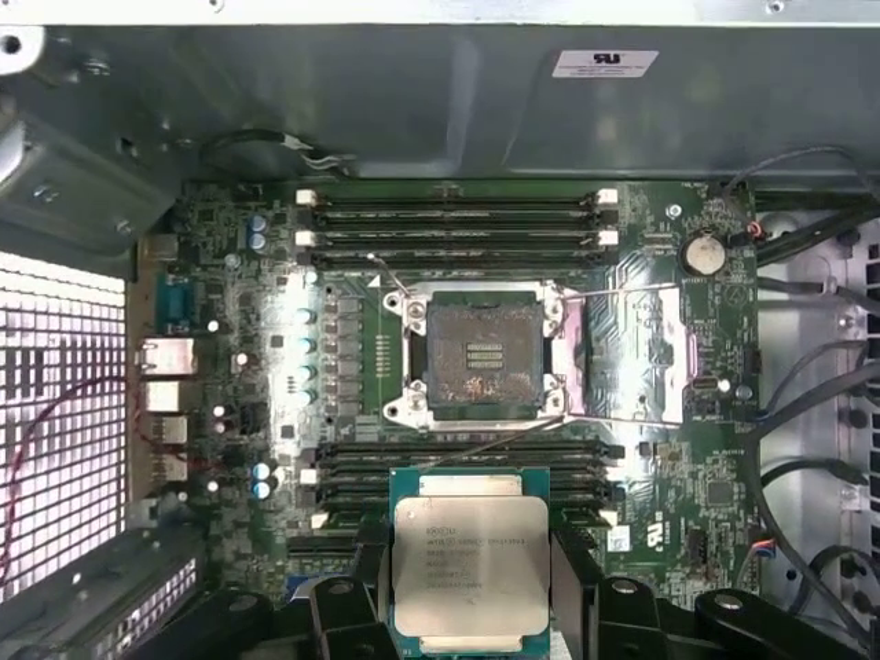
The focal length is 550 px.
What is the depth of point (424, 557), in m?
0.145
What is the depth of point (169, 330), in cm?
27.3
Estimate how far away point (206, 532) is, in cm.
27.6
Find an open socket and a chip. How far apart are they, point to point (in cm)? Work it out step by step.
Open socket: pixel (486, 354), depth ~ 27.8 cm
Chip: pixel (472, 569), depth ~ 14.4 cm
Offset across the image ~ 5.5 cm
Depth offset = 27.8 - 14.4 = 13.4 cm
Distance = sqrt(offset across the image**2 + depth offset**2) = sqrt(5.5**2 + 13.4**2) = 14.5 cm
